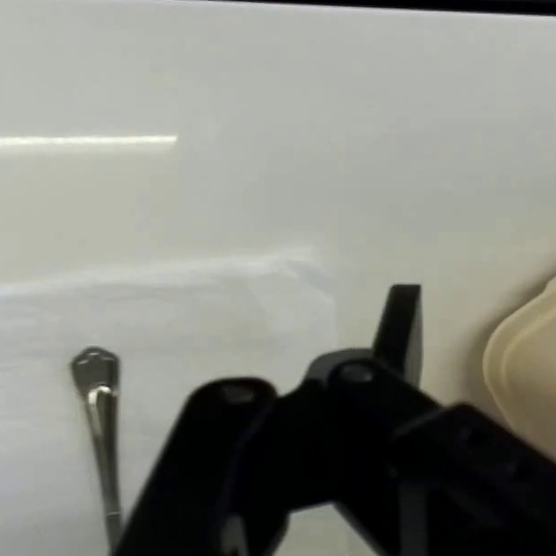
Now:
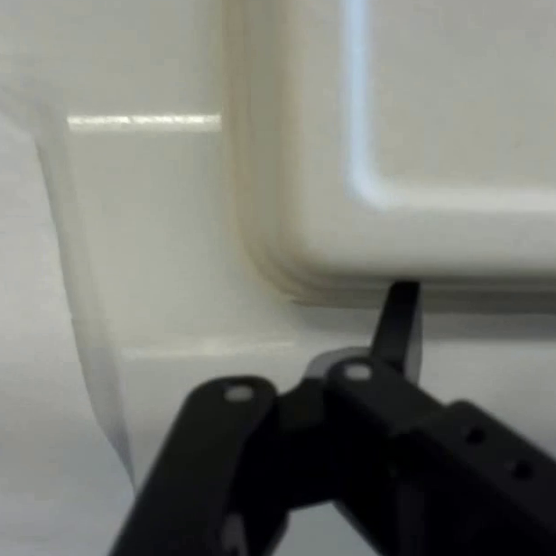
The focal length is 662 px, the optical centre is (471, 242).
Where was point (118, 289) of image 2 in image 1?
hidden
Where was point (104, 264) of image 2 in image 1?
hidden
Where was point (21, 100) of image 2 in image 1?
[325, 278]
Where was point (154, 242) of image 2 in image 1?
hidden
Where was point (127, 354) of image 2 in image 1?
hidden
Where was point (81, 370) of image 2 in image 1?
hidden
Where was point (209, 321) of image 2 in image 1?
hidden
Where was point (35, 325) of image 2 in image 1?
hidden
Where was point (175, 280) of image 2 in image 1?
hidden
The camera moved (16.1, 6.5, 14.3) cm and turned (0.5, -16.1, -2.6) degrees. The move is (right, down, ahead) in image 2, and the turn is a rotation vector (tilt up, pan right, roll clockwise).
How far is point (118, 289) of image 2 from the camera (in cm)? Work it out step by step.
In image 1: hidden, so can't triangulate
Depth ≈ 22.3 cm
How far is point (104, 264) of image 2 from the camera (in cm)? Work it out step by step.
In image 1: hidden, so can't triangulate
Depth ≈ 22.0 cm
